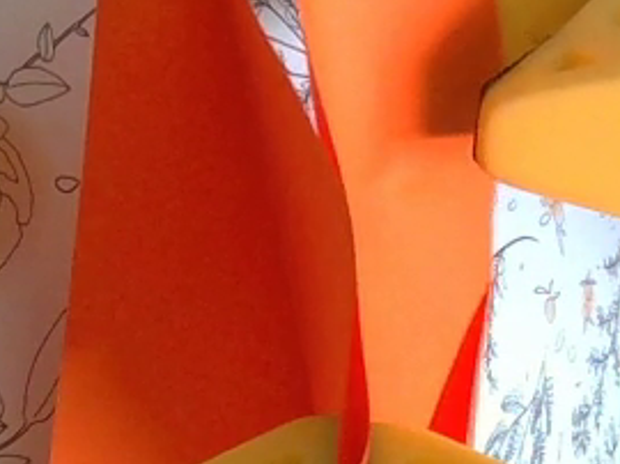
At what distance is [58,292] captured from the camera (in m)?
0.14

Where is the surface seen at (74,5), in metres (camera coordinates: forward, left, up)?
(0.148, 0.039, 0.038)

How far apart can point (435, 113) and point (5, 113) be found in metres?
0.07

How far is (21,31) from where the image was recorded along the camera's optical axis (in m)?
0.14

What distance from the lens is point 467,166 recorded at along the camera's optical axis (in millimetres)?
141

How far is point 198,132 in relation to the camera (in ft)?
0.39

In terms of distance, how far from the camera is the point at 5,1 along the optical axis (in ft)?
0.45

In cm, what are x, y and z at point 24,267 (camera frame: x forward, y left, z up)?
(13.7, 4.3, -0.5)

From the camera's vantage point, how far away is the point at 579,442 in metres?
0.32

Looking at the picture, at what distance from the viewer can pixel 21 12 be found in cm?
13.9

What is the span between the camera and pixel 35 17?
0.14 metres

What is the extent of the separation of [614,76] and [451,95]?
23 mm

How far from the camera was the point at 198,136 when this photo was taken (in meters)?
0.12

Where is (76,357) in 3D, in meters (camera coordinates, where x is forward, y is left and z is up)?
(0.130, 0.033, -0.017)

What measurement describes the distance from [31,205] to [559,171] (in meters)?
0.08
